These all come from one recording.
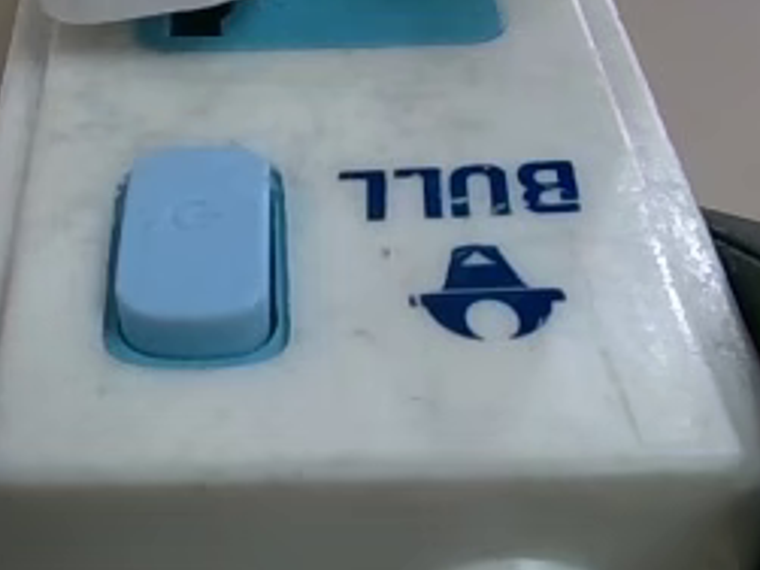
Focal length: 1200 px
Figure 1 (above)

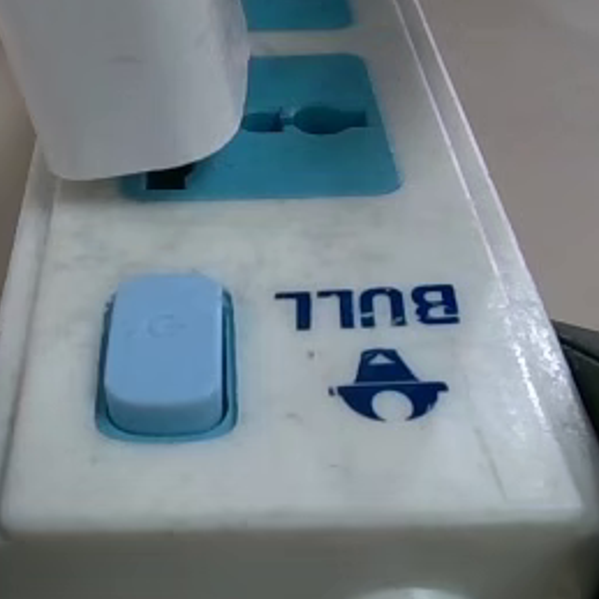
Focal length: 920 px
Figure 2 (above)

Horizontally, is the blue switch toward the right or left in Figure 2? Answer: left
